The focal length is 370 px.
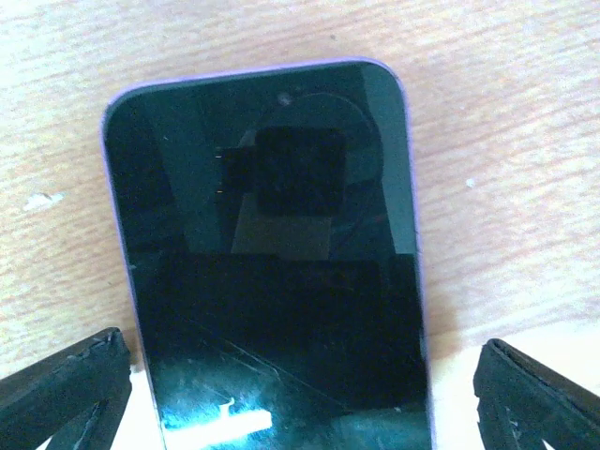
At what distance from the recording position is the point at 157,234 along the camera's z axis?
91mm

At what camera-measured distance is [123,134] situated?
8.7 cm

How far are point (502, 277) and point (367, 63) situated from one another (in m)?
0.069

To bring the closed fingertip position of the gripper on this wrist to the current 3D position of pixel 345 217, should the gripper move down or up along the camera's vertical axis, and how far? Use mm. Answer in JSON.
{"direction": "up", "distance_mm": 34}

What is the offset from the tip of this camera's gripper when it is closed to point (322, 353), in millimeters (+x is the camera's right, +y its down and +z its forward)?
(5, 2, 1)

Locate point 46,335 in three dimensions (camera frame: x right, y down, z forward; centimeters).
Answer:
(-6.7, 3.0, 9.6)

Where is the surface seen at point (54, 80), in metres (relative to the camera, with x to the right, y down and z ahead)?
(-0.060, -0.035, 0.089)

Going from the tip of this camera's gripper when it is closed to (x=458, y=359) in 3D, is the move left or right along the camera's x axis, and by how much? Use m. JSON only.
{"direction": "right", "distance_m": 0.044}

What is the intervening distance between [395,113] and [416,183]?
0.019 m

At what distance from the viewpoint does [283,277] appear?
0.309 feet

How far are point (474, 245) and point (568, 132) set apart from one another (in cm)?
4.0

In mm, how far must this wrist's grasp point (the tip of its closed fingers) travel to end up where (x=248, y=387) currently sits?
19

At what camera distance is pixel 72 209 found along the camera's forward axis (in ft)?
0.305

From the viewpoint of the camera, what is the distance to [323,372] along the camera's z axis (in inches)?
3.84

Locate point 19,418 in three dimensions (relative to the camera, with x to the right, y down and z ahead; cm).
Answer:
(-4.6, 3.2, 6.0)

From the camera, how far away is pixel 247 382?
0.097m

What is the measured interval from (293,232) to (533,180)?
0.222 ft

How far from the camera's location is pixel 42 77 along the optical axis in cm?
8.9

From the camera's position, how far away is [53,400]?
68 mm

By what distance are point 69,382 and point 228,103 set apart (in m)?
0.069

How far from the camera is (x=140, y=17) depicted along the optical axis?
0.291 feet

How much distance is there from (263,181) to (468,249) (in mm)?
59
